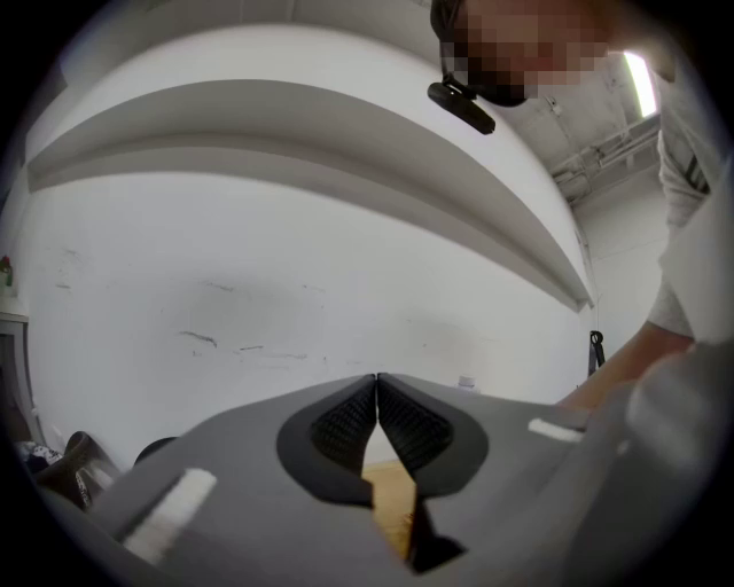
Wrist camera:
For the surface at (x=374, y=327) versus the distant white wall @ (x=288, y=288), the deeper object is the surface at (x=374, y=327).
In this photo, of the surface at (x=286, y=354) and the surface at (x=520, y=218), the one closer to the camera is the surface at (x=286, y=354).
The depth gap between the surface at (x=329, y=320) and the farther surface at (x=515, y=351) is 0.215 m.
